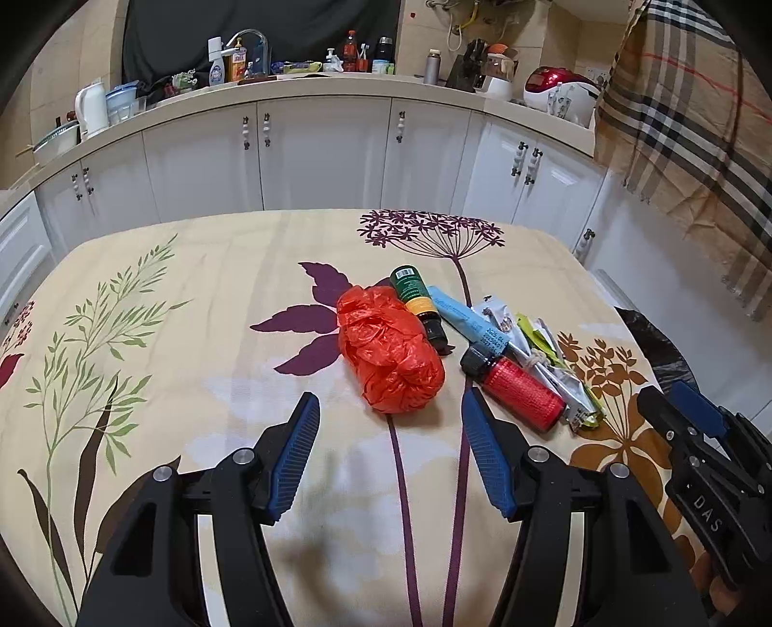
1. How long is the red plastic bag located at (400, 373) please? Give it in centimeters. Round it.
~7 cm.
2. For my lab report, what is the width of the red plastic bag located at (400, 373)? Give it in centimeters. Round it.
~4 cm.
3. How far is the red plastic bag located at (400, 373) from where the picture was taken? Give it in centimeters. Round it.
~14 cm.
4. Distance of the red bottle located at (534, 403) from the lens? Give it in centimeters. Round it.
~15 cm.
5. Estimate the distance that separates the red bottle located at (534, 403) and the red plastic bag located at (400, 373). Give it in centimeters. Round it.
~8 cm.
